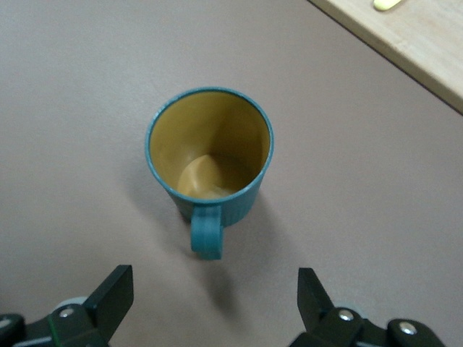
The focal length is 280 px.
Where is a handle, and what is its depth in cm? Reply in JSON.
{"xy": [206, 218], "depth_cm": 16.8}
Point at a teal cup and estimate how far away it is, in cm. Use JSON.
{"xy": [210, 141], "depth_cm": 25.5}
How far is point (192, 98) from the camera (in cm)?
19.5
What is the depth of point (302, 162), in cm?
28.0
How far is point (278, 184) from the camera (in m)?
0.271
